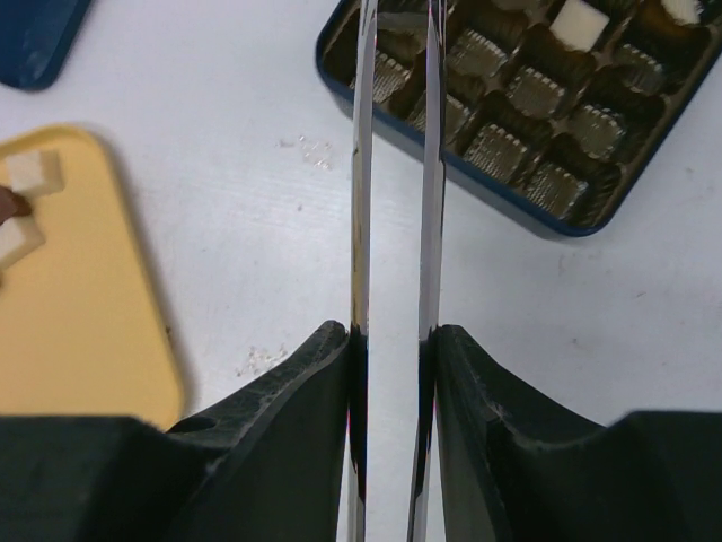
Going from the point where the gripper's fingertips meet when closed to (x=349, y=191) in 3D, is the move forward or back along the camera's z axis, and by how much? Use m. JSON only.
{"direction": "forward", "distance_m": 0.166}

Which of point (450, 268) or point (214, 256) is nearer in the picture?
point (450, 268)

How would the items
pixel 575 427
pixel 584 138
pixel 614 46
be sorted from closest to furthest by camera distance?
pixel 575 427 < pixel 614 46 < pixel 584 138

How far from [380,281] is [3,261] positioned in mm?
249

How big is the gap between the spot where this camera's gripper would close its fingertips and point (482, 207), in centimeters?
18.1

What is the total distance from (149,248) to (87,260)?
0.043m

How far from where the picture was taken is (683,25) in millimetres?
249

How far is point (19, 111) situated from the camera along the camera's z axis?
34.9 cm

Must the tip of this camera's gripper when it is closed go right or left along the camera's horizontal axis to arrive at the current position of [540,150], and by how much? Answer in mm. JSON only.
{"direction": "right", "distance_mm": 97}

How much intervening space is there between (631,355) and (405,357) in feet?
0.470

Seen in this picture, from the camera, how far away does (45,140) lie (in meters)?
0.343

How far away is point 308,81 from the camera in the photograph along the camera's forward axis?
32.0 centimetres

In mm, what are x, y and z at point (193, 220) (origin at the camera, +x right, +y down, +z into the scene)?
(-110, -33, 334)

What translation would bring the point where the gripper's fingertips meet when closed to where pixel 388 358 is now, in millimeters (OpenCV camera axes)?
(9, 39, 169)

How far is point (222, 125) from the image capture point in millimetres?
329

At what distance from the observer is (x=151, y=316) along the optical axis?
13.26 inches

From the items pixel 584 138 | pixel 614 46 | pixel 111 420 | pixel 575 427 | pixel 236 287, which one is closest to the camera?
pixel 111 420

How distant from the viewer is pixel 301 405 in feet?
0.279

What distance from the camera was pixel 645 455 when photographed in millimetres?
31

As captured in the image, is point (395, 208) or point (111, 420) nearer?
point (111, 420)

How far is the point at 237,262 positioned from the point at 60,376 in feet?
0.481

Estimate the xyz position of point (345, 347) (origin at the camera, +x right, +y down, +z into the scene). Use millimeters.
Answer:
(-4, 19, 123)

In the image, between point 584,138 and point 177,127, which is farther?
point 177,127

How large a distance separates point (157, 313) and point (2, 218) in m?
0.116

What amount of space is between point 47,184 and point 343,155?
0.637 ft

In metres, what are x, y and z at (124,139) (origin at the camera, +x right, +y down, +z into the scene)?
(-0.157, -0.088, 0.339)

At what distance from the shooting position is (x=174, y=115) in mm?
334
